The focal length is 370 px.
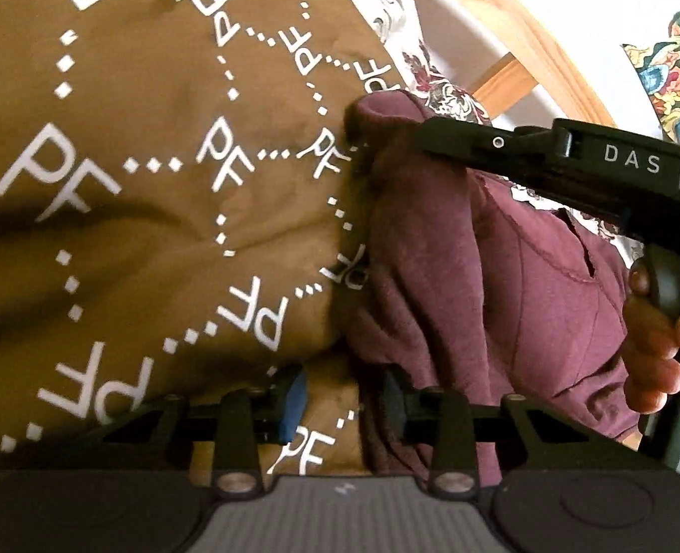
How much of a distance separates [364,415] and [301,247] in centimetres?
8.8

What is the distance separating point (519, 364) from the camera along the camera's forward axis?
0.818 ft

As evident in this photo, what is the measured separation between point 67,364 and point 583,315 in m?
0.377

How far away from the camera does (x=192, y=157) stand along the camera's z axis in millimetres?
127

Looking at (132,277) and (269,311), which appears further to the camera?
(269,311)

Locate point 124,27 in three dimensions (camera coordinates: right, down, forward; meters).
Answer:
(-0.073, -0.084, 0.089)

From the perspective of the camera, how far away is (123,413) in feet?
0.301

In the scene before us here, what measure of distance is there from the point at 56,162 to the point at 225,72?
0.279ft

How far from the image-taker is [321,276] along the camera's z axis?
18.3 centimetres

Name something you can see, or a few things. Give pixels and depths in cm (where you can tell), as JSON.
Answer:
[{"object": "maroon garment", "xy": [483, 288]}, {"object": "brown bedspread", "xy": [142, 188], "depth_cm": 10.8}]

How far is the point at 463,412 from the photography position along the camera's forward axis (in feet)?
0.283

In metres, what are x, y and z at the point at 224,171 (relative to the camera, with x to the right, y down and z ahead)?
(-0.048, -0.044, 0.145)

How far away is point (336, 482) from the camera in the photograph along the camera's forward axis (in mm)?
59

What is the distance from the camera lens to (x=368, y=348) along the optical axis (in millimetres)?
172

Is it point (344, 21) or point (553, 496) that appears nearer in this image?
point (553, 496)

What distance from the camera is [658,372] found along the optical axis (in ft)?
0.403

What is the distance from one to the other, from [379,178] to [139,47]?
0.139 meters

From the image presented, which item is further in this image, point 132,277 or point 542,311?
point 542,311
